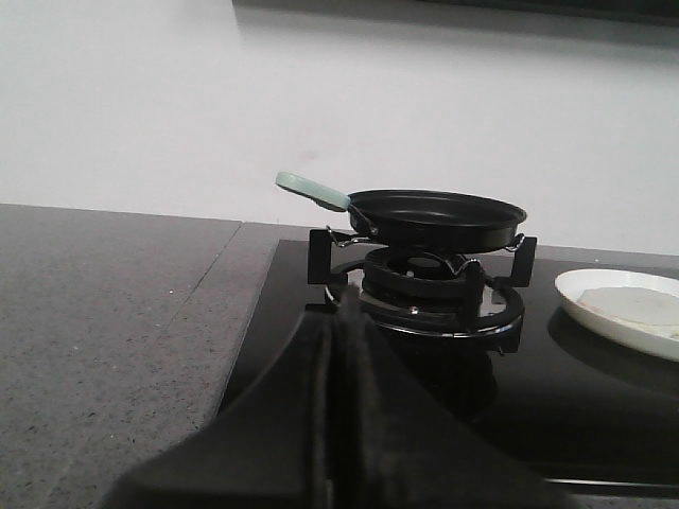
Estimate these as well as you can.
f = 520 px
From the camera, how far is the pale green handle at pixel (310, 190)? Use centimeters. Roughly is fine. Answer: About 37cm
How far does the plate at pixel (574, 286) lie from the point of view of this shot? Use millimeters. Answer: About 504mm
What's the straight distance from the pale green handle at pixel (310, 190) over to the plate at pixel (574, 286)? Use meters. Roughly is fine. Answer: About 0.29m
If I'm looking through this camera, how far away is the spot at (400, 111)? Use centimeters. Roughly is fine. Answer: About 71cm
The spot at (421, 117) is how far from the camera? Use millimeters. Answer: About 709mm
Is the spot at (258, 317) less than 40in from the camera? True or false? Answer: True
